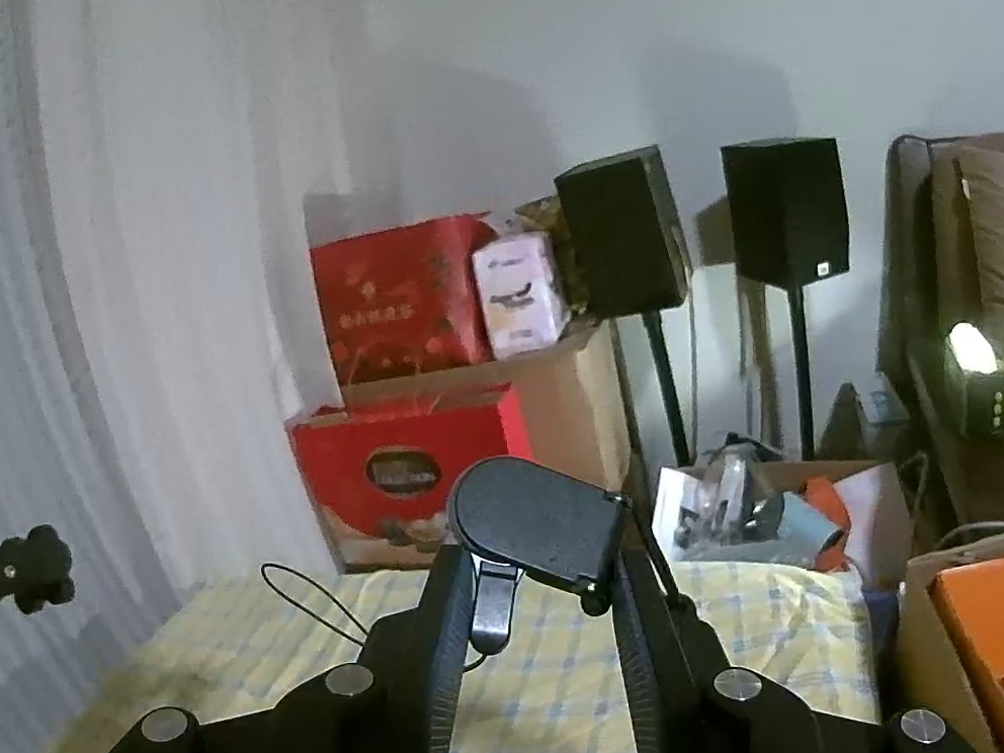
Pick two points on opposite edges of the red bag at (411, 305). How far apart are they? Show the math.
Physical size ≈ 20.1 cm
Opposite edges: (398, 227), (422, 371)
Size in pixels = √((422 - 398)² + (371 - 227)²) = 146 px
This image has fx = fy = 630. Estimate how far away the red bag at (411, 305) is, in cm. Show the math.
Depth = focal length · physical size / size in pixels = 630 · 20.1 / 146 = 86.7 cm
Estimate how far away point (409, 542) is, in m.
0.86
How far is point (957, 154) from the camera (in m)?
0.74
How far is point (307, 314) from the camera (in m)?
0.85
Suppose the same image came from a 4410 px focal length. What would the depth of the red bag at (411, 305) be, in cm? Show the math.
Depth = focal length · physical size / size in pixels = 4410 · 20.1 / 146 = 607.1 cm
